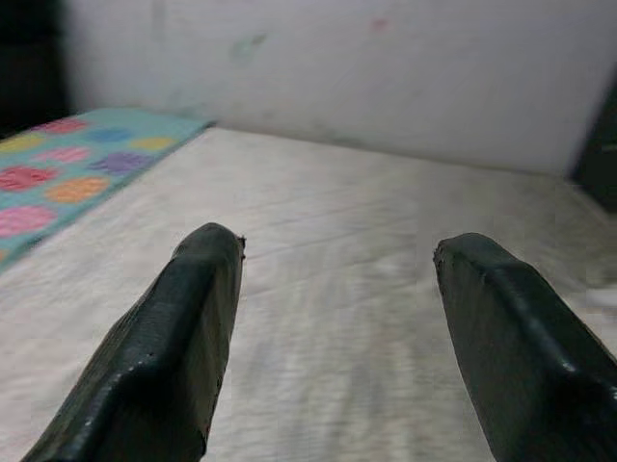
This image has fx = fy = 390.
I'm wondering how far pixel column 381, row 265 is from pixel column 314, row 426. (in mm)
That's roughly 366 millimeters.
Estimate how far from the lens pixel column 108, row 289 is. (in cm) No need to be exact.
It's about 65 centimeters away.
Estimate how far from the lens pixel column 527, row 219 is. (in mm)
Maybe 991 millimeters.
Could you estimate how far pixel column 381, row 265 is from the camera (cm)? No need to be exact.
It's roughly 77 centimeters from the lens.
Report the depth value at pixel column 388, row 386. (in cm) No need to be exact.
It's about 53 centimeters away.
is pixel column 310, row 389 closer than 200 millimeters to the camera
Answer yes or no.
No
